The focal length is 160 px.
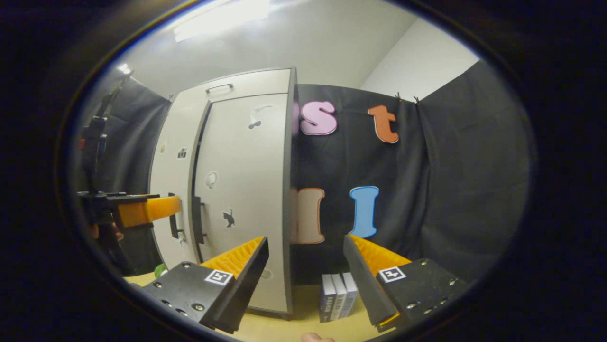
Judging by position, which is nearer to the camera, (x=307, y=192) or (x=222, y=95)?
(x=222, y=95)

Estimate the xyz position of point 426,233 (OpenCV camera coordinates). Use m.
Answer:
(0.654, 0.360, 0.551)

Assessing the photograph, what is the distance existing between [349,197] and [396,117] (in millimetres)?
615

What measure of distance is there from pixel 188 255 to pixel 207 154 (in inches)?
15.30

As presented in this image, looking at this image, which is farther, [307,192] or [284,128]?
[307,192]

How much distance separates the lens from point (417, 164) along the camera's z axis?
635 mm

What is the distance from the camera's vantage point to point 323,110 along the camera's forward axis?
30.23 inches

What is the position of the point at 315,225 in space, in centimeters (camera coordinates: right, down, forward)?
(5.8, 28.0, 68.9)

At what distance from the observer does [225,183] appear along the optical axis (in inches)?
14.74

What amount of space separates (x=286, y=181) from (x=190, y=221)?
32.6 centimetres

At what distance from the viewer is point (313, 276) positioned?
0.667 m

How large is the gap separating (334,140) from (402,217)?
57.7 cm

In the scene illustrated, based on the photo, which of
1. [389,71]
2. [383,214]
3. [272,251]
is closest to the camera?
[272,251]

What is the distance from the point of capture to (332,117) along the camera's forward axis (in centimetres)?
76.7

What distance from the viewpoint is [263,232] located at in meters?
0.348

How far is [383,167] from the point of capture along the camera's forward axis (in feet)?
2.325

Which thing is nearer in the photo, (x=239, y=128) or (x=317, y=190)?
(x=239, y=128)

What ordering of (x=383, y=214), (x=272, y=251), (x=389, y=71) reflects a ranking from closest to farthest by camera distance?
(x=272, y=251), (x=383, y=214), (x=389, y=71)

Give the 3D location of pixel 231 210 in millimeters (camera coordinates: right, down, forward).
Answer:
(-192, 108, 362)

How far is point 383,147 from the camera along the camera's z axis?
719mm

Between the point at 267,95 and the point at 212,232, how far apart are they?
50.1 cm

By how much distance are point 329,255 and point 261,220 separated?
55.3 cm

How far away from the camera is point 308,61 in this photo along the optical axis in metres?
1.372
